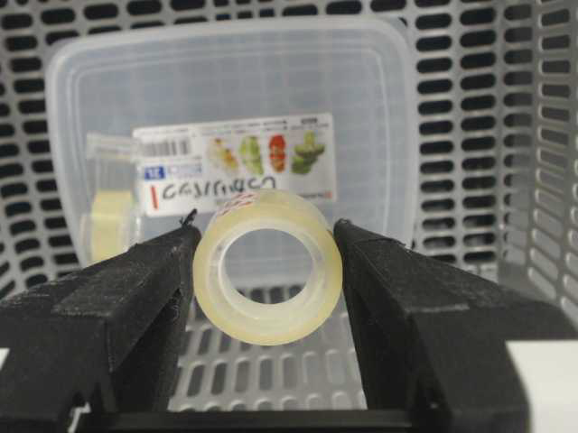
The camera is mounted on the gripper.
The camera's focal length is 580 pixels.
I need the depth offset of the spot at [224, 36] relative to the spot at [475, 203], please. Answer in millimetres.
-107mm

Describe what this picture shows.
A dark two-fingered gripper holds a yellowish roll of tape above a grey mesh basket that contains a clear plastic container with a printed label and another small yellowish item at its left side.

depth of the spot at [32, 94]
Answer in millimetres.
403mm

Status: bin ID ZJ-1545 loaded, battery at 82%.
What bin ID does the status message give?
ZJ-1545

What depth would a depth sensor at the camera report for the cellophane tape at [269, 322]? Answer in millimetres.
161mm

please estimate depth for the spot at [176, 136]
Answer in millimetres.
334mm

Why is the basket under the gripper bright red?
The basket isn't red; it's grey.

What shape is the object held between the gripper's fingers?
A round ring

